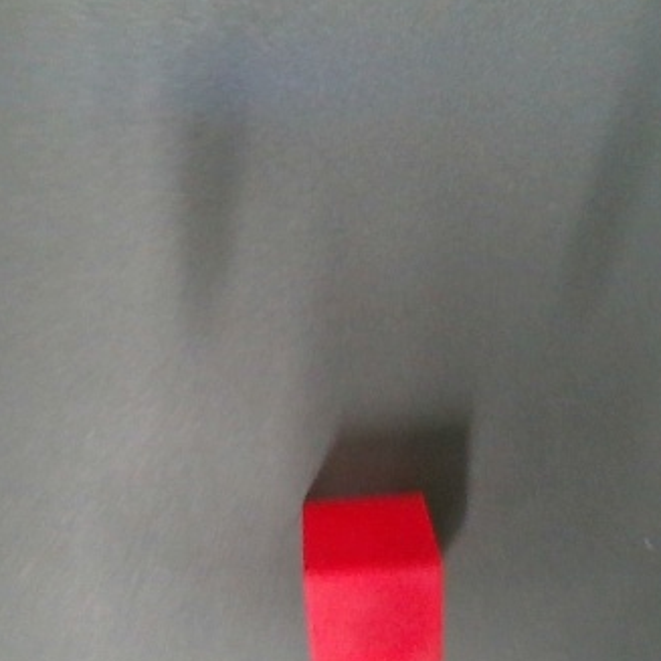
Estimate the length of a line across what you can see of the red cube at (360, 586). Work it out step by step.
True span ≈ 3.4 cm
Opposite edges: (306, 590), (443, 582)
Apparent span = √((443 - 306)² + (590 - 582)²) = 137 px
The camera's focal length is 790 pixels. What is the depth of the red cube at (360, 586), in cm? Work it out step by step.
Distance from the camera = focal length × true span / apparent span = 790 × 3.4 / 137 = 19.6 cm
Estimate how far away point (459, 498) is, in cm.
23.2
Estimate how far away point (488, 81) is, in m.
0.18
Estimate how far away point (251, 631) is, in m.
0.25
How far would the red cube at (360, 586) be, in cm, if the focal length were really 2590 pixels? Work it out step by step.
Distance from the camera = focal length × true span / apparent span = 2590 × 3.4 / 137 = 64.3 cm
